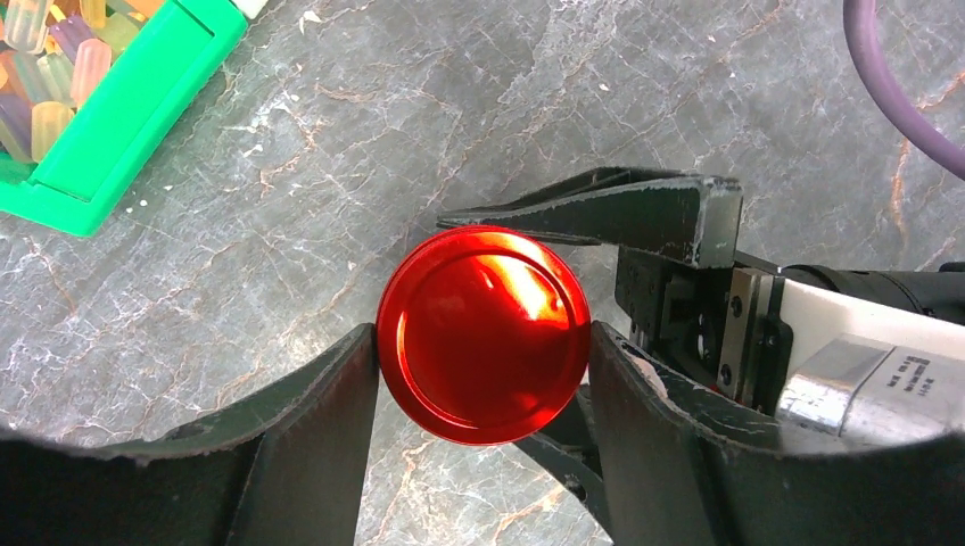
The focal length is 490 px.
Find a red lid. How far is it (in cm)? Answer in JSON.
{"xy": [484, 332], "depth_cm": 13.6}
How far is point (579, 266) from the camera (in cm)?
27.3
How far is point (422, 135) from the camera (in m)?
0.258
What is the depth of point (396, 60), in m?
0.255
